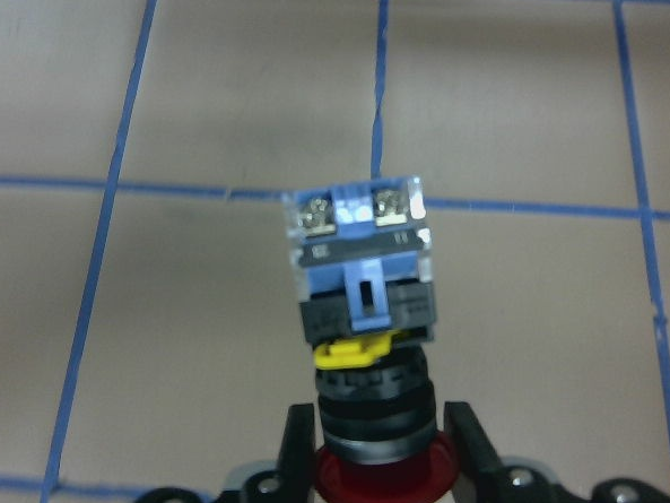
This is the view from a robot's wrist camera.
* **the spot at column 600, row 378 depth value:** 420 mm
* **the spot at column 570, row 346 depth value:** 428 mm
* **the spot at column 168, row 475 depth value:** 401 mm
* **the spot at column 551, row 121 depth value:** 493 mm
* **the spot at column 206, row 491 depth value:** 398 mm
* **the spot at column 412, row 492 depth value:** 125 mm
